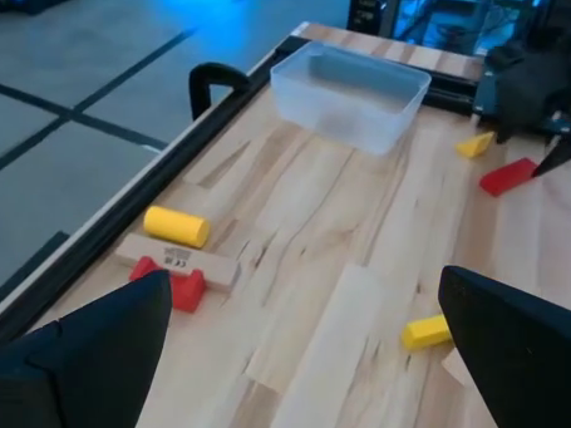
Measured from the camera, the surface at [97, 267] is forty centimetres away.
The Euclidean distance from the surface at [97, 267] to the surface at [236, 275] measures fourteen centimetres.
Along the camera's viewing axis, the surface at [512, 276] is forty-one centimetres out.
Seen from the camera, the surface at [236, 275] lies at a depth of thirty-nine centimetres.
